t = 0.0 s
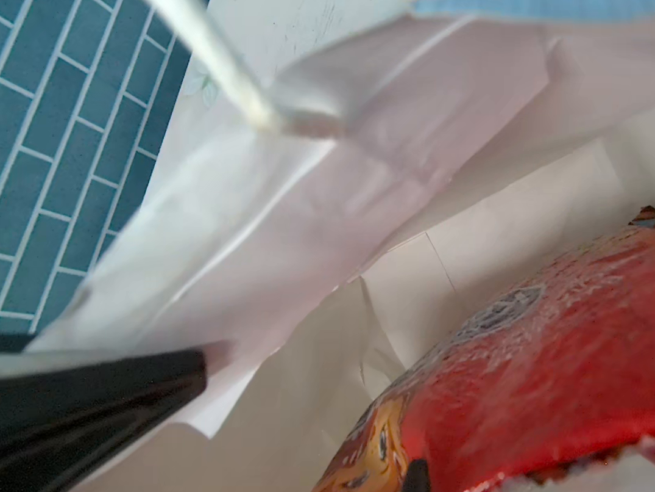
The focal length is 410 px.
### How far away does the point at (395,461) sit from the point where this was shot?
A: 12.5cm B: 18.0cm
A: 12.5cm

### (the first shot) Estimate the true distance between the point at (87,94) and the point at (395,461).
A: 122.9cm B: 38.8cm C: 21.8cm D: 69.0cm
D: 69.0cm

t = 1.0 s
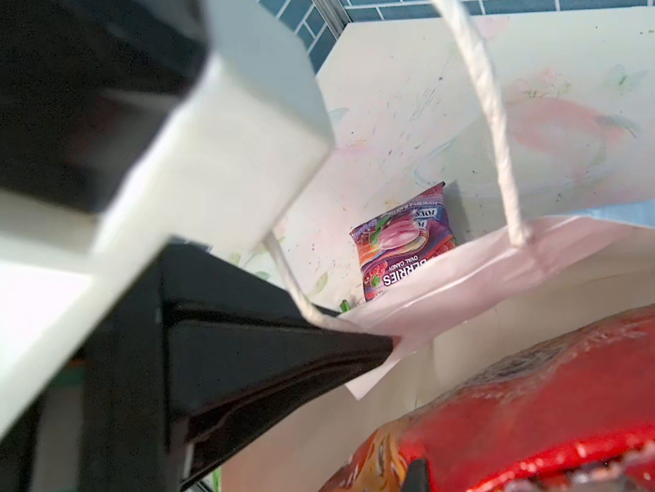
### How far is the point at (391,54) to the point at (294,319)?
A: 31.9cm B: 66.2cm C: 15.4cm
B: 66.2cm

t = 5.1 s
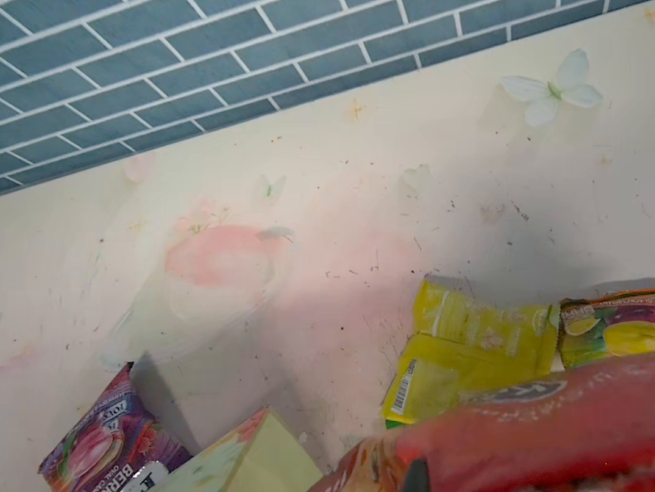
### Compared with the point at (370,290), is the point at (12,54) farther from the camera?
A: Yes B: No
A: Yes

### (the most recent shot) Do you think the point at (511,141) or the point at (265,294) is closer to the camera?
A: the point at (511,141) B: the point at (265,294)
A: the point at (511,141)

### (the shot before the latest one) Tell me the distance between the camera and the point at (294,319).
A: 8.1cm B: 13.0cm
B: 13.0cm

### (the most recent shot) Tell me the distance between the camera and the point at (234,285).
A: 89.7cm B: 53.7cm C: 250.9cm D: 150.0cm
B: 53.7cm

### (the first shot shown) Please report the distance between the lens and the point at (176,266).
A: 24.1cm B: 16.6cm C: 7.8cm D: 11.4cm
C: 7.8cm

